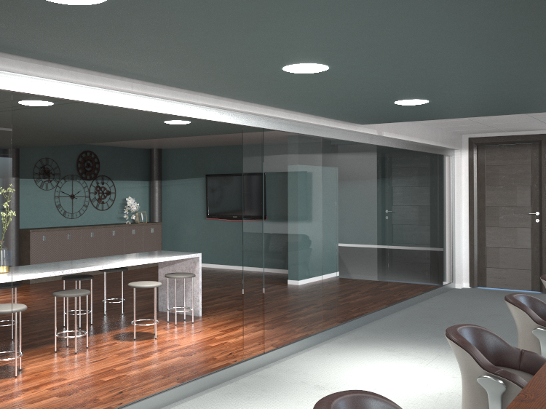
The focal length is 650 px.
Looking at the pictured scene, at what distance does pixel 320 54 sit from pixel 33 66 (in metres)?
1.43

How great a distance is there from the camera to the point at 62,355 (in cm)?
541

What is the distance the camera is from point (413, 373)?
4938 mm

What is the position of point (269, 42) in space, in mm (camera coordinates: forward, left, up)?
(2855, 15, 720)

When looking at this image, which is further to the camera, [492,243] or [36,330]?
[492,243]

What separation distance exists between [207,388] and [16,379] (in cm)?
144

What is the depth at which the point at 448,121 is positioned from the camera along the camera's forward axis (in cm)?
766

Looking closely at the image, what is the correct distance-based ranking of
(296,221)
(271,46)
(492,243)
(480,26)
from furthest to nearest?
(492,243)
(296,221)
(271,46)
(480,26)

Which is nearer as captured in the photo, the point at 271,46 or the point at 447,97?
the point at 271,46

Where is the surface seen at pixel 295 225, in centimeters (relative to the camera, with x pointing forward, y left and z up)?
(555, -19, -18)

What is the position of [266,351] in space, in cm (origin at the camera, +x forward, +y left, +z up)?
(517, 6, -117)

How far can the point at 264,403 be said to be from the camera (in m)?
4.22

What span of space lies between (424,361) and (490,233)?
4425 millimetres

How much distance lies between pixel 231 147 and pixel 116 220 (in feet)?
8.19

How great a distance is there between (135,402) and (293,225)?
2.15 meters

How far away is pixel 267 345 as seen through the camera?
5.19 meters

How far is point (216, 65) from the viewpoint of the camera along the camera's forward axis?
335 cm

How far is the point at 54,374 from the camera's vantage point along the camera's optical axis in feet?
15.9

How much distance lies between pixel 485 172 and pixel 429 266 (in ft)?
5.83

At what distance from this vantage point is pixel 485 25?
260 centimetres

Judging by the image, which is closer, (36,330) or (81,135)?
(36,330)

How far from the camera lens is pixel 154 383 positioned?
464 centimetres

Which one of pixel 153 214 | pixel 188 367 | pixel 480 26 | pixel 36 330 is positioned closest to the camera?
pixel 480 26
